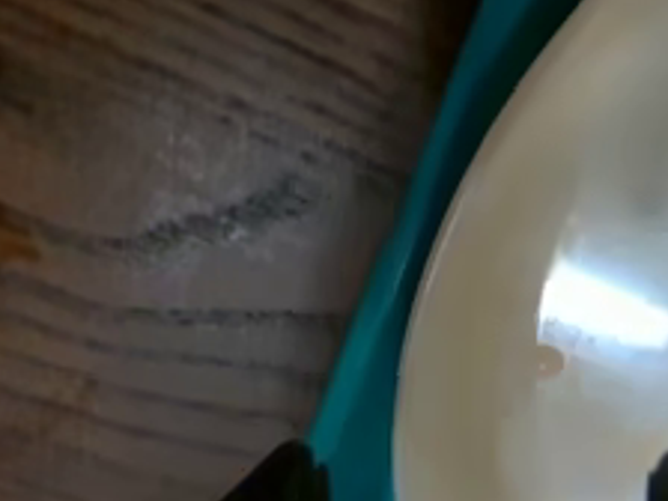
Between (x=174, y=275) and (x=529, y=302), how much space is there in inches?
1.87

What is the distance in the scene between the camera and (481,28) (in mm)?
105

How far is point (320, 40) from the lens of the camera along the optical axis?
11.2cm

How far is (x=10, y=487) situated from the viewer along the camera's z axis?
15.9 cm

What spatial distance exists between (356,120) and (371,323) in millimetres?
27

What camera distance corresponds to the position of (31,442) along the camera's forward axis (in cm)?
15.3

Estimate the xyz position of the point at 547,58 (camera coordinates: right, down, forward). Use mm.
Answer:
(23, -20, 99)

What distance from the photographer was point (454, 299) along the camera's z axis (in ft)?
0.37

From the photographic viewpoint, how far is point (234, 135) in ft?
0.40

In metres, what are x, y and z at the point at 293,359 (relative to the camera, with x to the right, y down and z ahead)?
(-0.005, 0.015, 0.137)

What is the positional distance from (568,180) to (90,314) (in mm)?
69

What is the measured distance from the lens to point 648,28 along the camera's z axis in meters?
0.10

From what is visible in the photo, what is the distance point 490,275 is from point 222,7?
0.04 m

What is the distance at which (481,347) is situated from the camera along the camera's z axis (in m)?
0.12

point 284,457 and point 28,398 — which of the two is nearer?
point 284,457

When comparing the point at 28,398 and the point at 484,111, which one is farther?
the point at 28,398

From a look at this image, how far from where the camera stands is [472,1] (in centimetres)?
10.6

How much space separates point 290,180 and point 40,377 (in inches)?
1.97

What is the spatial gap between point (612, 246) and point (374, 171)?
0.03 meters

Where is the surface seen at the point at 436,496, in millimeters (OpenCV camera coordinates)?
(14, 31, 128)
